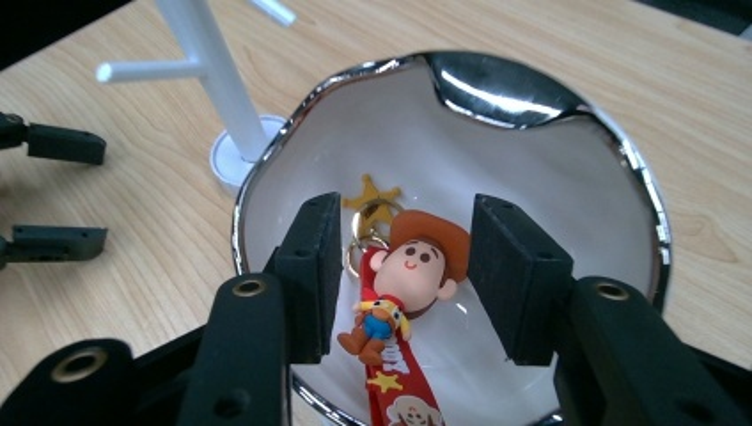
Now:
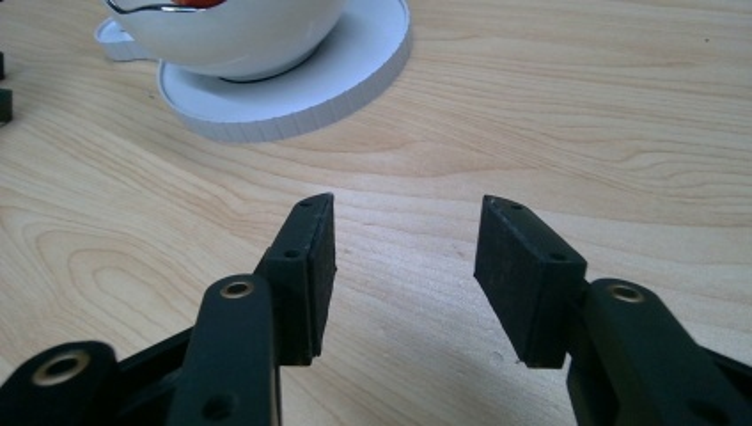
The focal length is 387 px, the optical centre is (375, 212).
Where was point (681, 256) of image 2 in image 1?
out of view
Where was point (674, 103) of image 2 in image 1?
out of view
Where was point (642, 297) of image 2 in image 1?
on the gripper
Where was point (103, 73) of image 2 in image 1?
[211, 210]
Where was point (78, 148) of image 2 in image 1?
hidden
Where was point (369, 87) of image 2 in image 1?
out of view
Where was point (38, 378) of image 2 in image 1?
on the gripper
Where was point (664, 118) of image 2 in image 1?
out of view
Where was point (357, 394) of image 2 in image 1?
out of view
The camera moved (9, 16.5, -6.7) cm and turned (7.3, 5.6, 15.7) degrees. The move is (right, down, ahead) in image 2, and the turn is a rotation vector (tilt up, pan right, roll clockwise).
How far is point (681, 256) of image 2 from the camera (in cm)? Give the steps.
Same point in image 1: out of view, so can't triangulate
Estimated depth ~ 14.1 cm
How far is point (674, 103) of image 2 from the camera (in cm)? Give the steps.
Same point in image 1: out of view, so can't triangulate
Estimated depth ~ 18.3 cm
